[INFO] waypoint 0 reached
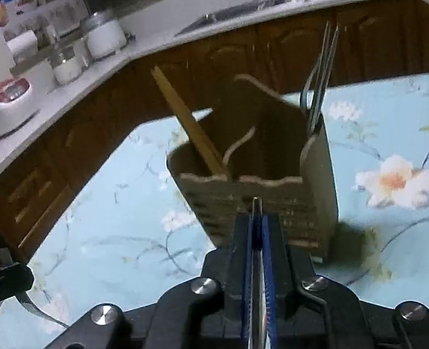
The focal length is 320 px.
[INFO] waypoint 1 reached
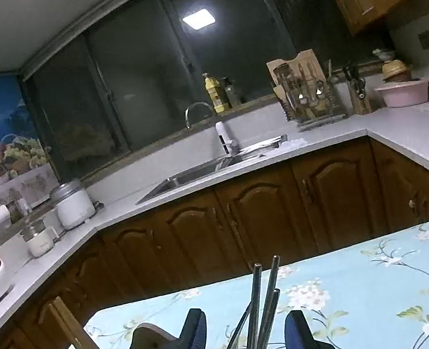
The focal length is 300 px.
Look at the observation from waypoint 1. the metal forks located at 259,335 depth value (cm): 12.8
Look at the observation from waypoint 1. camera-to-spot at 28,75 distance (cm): 215.2
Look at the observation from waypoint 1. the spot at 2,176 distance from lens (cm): 175.2
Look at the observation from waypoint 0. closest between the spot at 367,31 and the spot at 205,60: spot at 367,31
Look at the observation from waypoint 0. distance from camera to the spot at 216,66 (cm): 151.3
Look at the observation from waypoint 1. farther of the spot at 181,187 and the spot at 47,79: spot at 47,79
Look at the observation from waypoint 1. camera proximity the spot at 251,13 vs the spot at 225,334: spot at 225,334
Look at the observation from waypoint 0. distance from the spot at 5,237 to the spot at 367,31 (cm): 166.8
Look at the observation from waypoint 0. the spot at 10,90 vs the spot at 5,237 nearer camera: spot at 5,237
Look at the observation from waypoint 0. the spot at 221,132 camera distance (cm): 35.3
